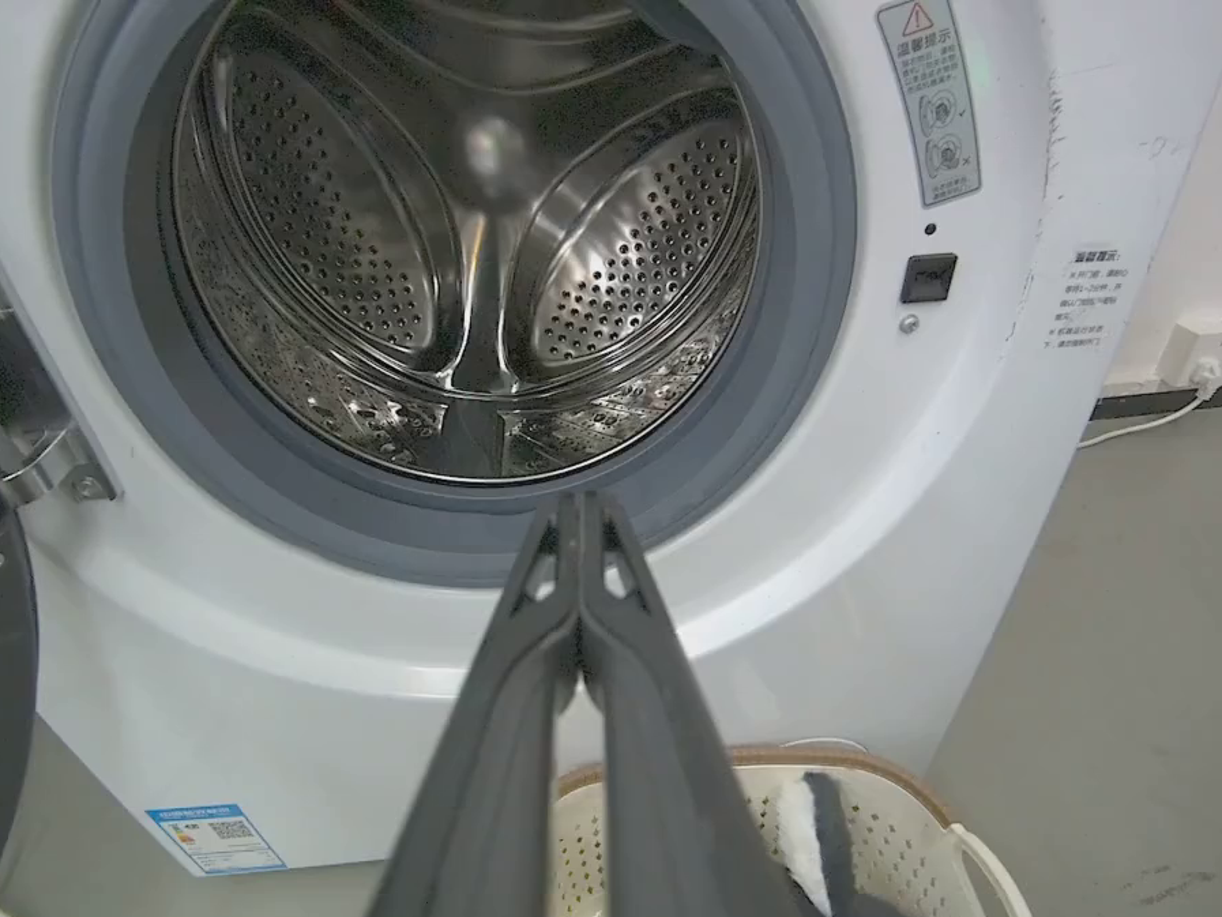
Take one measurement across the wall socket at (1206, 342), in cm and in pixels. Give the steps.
Physical size: about 11.5 cm
Opposite edges: (1185, 386), (1221, 313)
Size in pixels = sqrt((1221 - 1185)^2 + (386 - 313)^2) = 81 px
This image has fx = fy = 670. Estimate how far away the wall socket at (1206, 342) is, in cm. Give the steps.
Depth = focal length * physical size / size in pixels = 670 * 11.5 / 81 = 95.1 cm
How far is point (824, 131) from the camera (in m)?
0.257
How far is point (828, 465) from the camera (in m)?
0.356
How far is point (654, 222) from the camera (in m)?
0.635
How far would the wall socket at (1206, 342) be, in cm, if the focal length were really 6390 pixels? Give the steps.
Depth = focal length * physical size / size in pixels = 6390 * 11.5 / 81 = 907.2 cm
